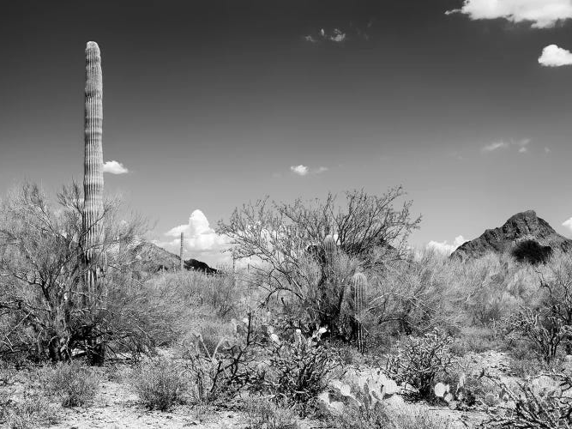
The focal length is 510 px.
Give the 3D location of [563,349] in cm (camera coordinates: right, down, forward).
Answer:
(670, 326, 1210)

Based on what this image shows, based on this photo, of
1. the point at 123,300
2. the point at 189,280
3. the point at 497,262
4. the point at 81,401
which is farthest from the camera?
the point at 497,262

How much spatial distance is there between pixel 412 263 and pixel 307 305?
18.9 feet

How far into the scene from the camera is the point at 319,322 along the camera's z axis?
498 inches

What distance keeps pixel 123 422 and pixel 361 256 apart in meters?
9.45

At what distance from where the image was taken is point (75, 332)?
966cm

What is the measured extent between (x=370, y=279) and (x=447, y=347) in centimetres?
609

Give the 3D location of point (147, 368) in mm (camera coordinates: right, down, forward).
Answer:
(-2286, 2536, 8410)

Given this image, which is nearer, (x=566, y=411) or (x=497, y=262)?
(x=566, y=411)

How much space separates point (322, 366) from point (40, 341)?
5.29 m

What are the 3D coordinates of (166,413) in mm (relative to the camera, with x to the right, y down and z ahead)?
(-1555, 2605, 6663)

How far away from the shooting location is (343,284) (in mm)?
12745

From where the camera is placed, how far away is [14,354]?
9381mm

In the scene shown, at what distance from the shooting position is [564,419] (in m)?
4.53

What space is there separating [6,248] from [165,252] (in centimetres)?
2403

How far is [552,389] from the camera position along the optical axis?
6.44 metres

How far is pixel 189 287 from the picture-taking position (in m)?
19.3

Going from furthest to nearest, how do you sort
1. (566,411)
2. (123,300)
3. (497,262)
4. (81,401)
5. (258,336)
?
1. (497,262)
2. (123,300)
3. (258,336)
4. (81,401)
5. (566,411)

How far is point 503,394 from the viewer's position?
18.6 feet

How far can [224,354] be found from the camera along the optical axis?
7991mm

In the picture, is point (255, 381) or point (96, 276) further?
point (96, 276)

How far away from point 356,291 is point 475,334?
474cm
